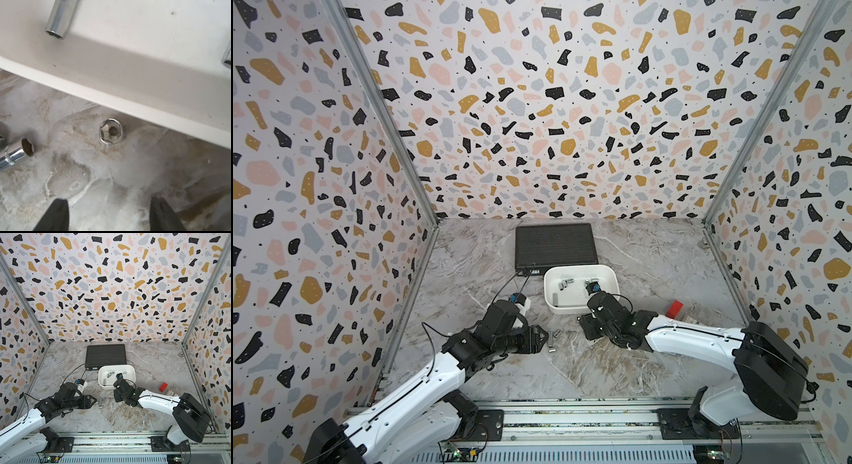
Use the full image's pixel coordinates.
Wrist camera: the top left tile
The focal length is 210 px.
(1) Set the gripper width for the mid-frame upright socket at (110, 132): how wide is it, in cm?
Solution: approx. 1.9 centimeters
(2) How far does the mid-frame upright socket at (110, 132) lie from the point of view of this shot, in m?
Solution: approx. 0.166 meters
